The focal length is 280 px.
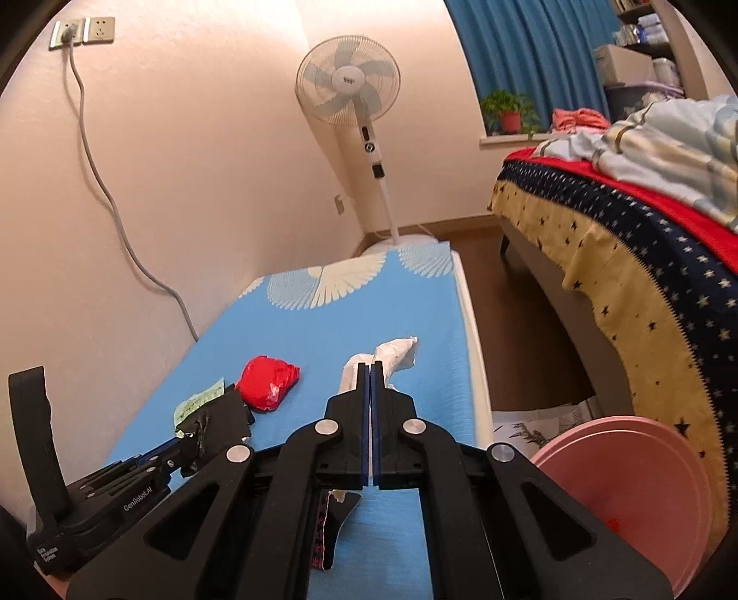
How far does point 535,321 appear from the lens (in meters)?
0.759

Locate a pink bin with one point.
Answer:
(646, 499)

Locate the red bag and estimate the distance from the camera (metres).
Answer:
[268,381], 0.298 metres

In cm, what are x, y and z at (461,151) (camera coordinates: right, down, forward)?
(47.7, -78.5, 126.0)

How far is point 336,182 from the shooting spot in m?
1.275

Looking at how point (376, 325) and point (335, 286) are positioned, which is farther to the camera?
point (335, 286)

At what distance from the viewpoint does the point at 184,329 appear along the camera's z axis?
0.440 m

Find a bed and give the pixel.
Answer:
(646, 231)

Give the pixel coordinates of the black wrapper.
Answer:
[217,423]

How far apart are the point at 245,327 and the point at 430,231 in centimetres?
125.7

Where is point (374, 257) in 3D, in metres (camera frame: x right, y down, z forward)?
(0.012, -0.089, 0.553)

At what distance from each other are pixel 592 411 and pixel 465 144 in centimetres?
133.3

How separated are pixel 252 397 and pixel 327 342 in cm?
12.7

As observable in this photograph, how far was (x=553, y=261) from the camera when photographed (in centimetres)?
53.8

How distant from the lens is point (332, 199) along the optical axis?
120.6 centimetres

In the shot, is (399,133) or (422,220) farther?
(422,220)

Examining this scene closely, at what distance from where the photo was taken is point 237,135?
0.598 metres

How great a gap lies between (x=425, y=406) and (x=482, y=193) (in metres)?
1.430

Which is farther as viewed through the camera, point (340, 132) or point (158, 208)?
point (340, 132)

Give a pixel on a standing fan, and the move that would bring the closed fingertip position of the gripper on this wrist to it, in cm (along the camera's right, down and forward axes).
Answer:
[351,93], offset (-7.1, -88.2, 78.3)

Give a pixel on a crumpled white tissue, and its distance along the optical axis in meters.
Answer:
(397, 353), 0.140 meters

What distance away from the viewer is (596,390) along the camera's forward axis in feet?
1.188

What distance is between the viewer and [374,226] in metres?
1.571
